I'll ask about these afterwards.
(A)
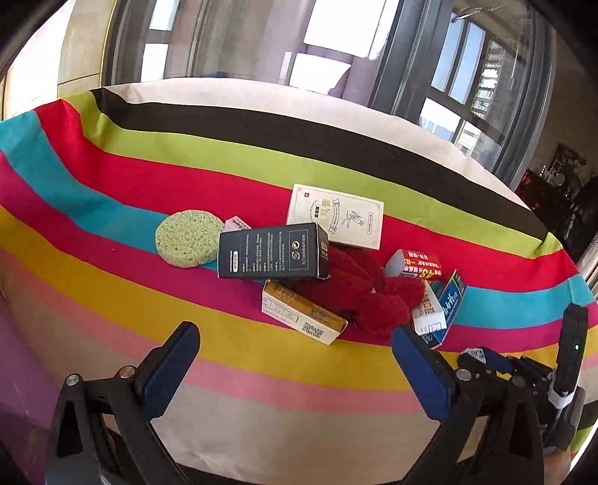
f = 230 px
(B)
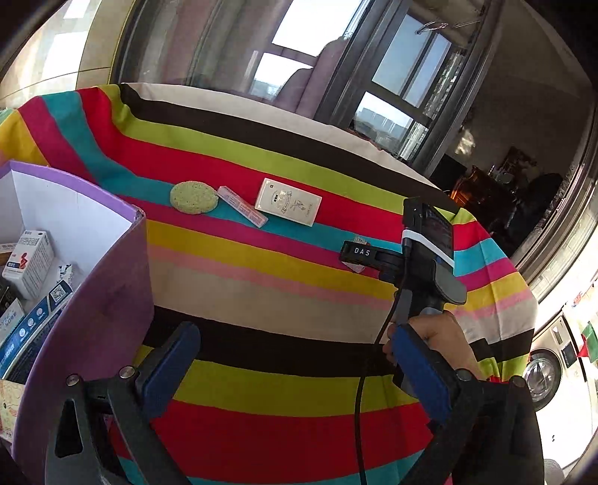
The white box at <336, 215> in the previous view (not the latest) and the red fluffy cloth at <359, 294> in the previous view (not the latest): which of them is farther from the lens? The white box, it's more distant.
